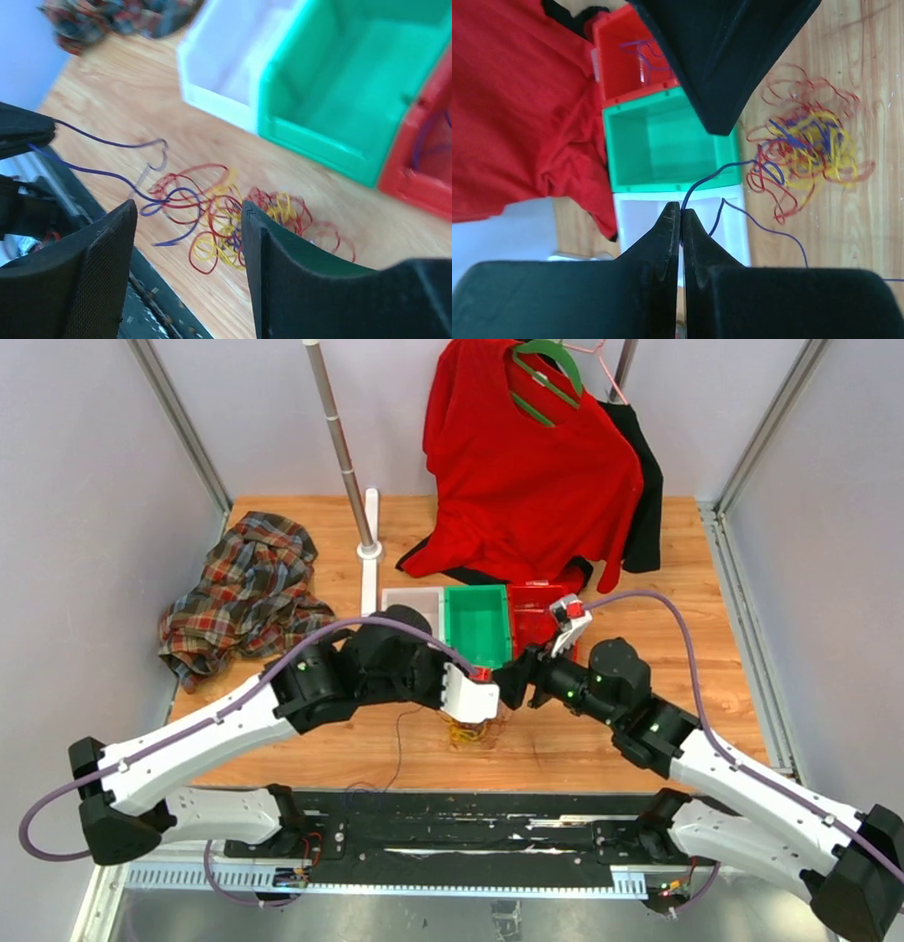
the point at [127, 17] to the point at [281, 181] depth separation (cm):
18.4
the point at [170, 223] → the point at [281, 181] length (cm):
14.7
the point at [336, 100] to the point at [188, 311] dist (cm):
28.2
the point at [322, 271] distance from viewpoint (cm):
6.6
